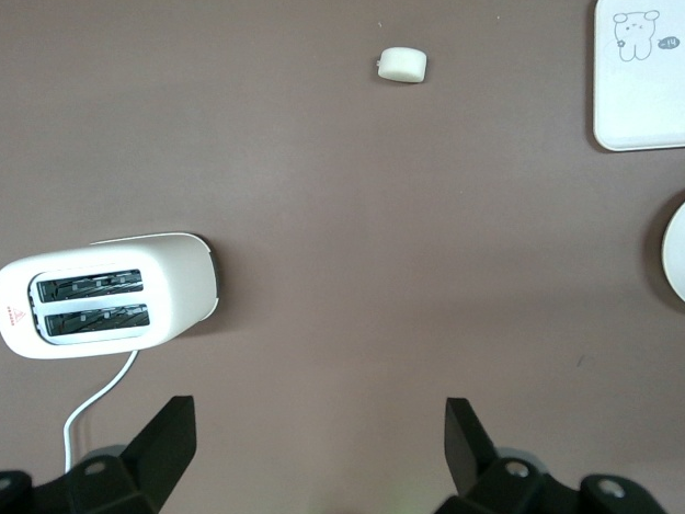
Checking: how far is the cream toaster at (103,296) from my camera right now (centimeters)? Return JSON. Answer: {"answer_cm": 53.8}
The plate at (644,93) is less than 110 centimeters from camera, true? Return JSON. Answer: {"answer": true}
Depth of the spot at pixel (121,195) from the viewer (centimeters)? Return JSON. Answer: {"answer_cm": 64.1}
Of the spot at pixel (124,16) and the spot at pixel (31,286), which sits deeper in the scene? Return JSON. Answer: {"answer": "spot at pixel (124,16)"}
